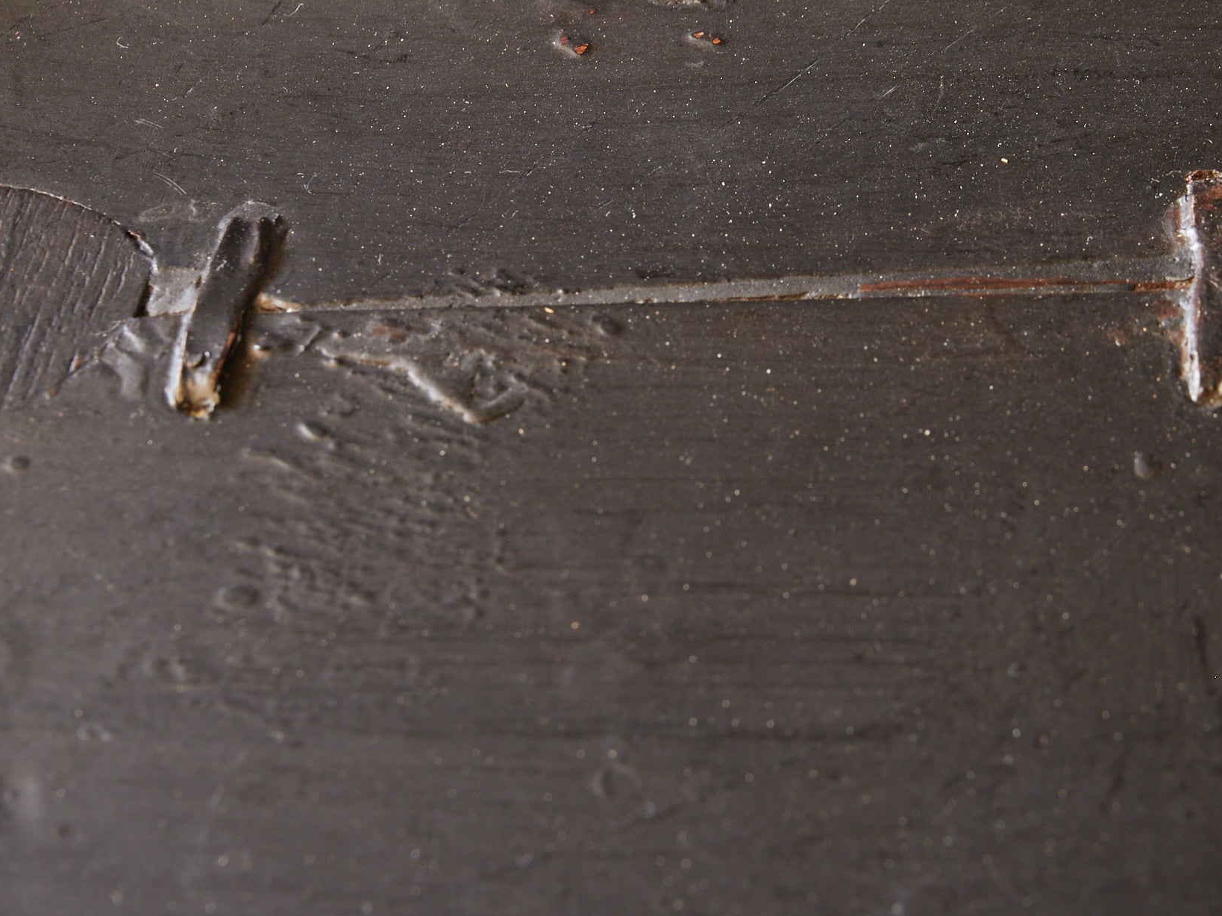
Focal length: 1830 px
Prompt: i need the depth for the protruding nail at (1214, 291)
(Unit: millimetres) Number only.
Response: 118

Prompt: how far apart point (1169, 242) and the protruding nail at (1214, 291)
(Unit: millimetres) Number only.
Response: 5

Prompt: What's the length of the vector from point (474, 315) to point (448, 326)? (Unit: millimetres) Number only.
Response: 2

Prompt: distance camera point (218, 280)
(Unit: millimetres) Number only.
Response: 119

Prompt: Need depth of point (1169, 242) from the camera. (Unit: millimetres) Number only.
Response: 121

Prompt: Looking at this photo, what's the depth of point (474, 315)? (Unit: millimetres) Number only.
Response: 119

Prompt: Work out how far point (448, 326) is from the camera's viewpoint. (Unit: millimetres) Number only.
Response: 118

